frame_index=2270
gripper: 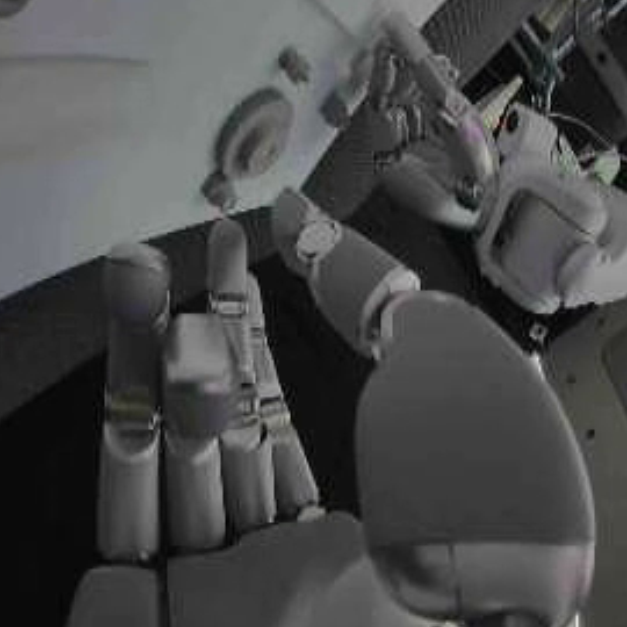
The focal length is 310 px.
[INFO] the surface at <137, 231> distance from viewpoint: 187 millimeters
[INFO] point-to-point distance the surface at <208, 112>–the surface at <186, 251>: 131 millimeters
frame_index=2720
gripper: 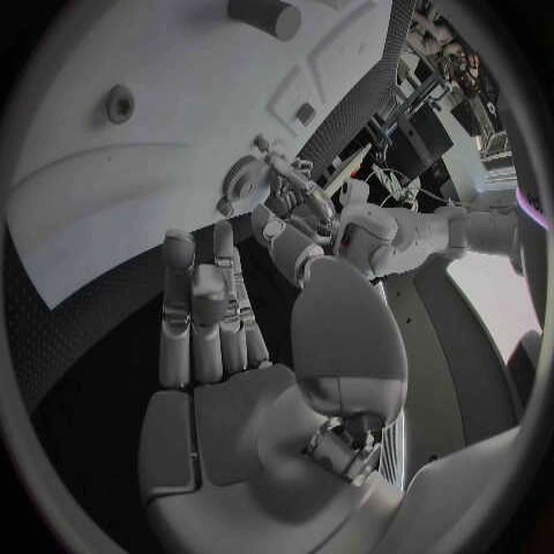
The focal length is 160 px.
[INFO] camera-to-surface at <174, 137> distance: 82 millimeters
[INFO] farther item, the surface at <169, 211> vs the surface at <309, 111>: the surface at <309, 111>
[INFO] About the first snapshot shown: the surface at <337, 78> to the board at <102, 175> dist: 186 millimeters
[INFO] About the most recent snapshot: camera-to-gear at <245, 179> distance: 184 millimeters
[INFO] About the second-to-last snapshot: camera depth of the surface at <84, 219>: 139 millimeters
